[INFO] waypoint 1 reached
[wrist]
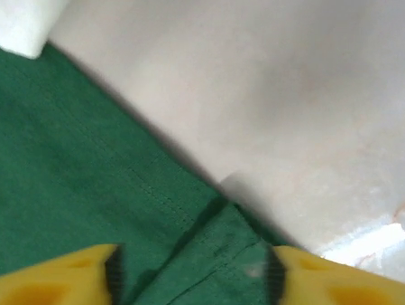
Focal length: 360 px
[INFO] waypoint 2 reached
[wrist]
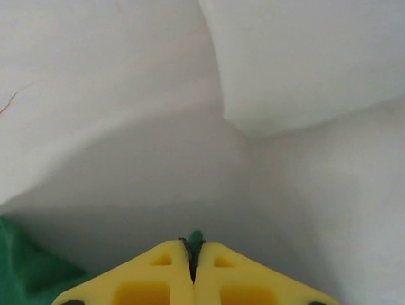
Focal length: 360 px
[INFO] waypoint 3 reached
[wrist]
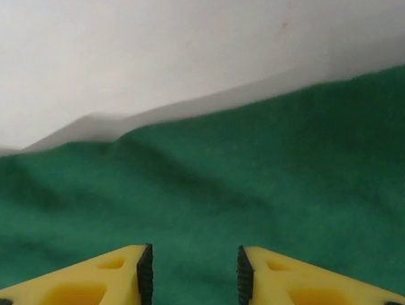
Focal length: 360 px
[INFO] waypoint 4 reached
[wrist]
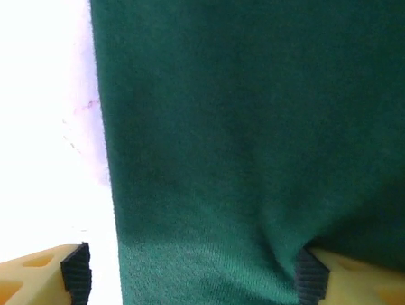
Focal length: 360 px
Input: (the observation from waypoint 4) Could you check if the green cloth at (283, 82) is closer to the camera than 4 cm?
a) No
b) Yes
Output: a
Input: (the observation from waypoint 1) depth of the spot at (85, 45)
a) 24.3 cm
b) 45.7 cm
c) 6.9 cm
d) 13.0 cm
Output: d
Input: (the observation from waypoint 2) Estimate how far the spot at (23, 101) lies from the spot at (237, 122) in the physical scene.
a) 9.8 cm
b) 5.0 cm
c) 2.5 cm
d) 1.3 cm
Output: a
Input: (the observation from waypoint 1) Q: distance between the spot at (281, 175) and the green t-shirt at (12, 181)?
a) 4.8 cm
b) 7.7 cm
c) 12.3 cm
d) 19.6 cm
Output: c
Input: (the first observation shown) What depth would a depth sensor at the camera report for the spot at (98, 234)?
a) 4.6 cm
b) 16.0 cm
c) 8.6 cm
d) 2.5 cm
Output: b
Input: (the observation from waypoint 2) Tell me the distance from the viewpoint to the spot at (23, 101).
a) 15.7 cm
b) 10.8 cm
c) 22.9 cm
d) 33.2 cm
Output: a
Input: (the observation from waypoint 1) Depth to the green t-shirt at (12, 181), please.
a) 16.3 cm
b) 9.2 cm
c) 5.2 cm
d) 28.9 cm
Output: a
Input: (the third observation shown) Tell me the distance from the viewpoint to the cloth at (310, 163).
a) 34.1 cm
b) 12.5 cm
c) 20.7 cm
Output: b
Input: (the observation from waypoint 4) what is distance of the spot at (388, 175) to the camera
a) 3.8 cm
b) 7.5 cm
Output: b
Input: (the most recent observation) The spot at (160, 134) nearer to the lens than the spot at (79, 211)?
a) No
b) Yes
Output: b
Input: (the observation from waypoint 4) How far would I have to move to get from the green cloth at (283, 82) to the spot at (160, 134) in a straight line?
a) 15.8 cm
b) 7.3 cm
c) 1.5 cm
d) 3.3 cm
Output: d
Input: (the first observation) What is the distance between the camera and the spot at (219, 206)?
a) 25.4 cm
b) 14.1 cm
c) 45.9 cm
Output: b
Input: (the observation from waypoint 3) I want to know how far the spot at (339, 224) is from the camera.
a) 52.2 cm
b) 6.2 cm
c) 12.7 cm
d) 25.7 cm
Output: c
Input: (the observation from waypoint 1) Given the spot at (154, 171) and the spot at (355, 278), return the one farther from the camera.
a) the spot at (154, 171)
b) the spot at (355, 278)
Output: a
